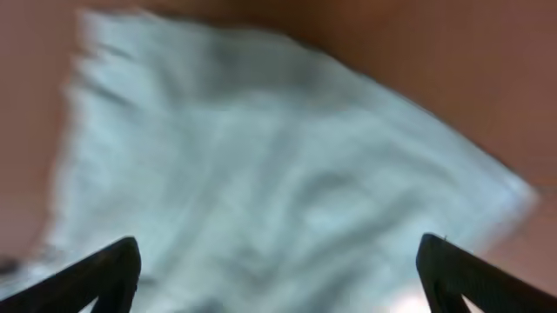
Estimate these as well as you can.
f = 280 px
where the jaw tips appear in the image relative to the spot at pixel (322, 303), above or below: Above.
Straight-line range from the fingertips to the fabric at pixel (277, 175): 5 inches.
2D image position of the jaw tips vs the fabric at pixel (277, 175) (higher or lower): Lower.
